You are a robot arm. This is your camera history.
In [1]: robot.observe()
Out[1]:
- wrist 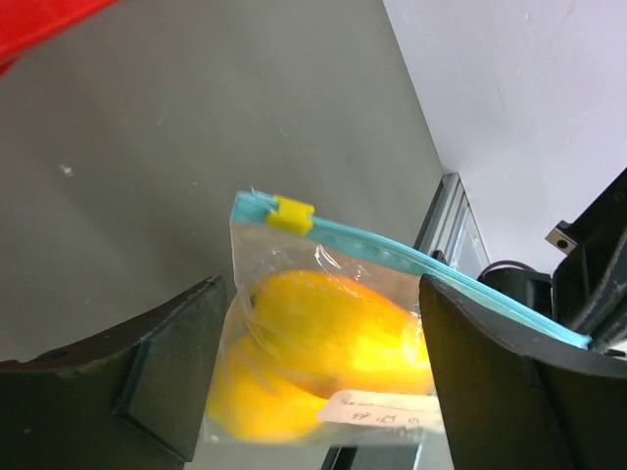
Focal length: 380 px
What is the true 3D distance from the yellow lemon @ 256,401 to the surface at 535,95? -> approx. 62.0 cm
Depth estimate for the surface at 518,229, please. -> approx. 75.1 cm
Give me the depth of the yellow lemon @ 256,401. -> approx. 16.9 cm
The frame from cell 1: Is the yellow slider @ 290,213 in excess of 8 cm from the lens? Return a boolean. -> true
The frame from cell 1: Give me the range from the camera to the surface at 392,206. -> approx. 49.5 cm
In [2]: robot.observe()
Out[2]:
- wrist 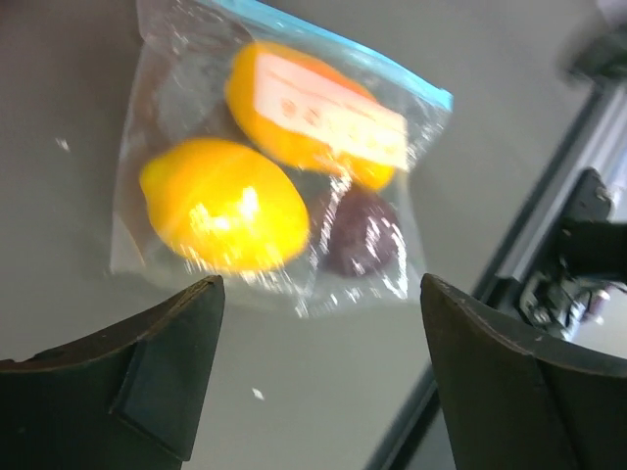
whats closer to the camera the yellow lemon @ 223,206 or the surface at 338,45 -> the yellow lemon @ 223,206
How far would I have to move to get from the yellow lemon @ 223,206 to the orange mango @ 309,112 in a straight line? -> approx. 6.8 cm
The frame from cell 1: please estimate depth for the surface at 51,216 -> approx. 18.9 cm
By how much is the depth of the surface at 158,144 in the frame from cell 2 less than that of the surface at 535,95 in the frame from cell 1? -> 36.4 cm
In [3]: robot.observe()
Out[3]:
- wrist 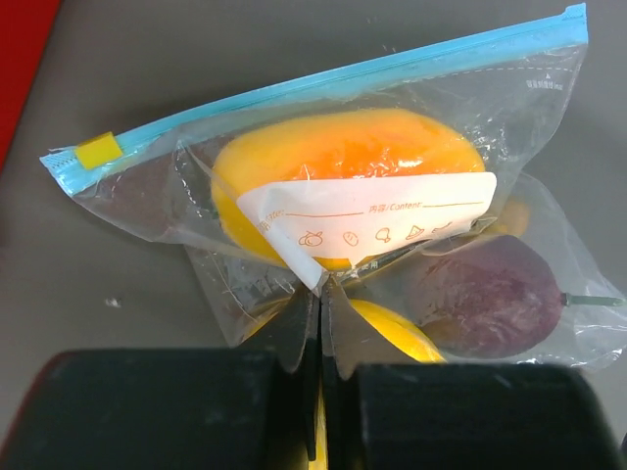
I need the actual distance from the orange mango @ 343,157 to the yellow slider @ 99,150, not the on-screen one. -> approx. 9.5 cm
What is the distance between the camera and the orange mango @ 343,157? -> approx. 13.1 cm
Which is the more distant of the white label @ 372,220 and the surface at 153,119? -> the surface at 153,119
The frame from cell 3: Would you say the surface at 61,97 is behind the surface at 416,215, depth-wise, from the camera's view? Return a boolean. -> true
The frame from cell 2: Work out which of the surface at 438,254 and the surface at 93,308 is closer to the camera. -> the surface at 93,308
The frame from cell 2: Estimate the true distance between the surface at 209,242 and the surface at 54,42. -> approx. 13.0 cm
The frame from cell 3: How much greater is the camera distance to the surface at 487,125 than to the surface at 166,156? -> approx. 4.1 cm
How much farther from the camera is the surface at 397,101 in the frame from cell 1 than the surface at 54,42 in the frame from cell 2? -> 35.3 cm
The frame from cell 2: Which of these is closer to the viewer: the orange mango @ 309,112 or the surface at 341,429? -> the orange mango @ 309,112
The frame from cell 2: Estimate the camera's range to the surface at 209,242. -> approx. 18.1 cm
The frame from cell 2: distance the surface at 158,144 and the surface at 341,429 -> approx. 23.8 cm
